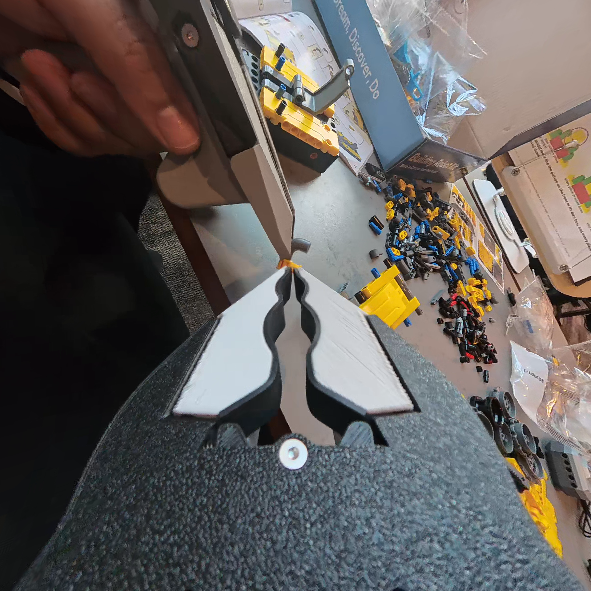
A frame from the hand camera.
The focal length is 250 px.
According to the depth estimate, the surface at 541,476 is 27.7 centimetres from the camera.
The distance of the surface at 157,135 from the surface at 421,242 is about 30.7 centimetres.
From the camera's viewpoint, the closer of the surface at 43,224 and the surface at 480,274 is the surface at 43,224.
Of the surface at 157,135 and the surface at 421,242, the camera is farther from the surface at 421,242.
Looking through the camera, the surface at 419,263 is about 29.6 centimetres away.
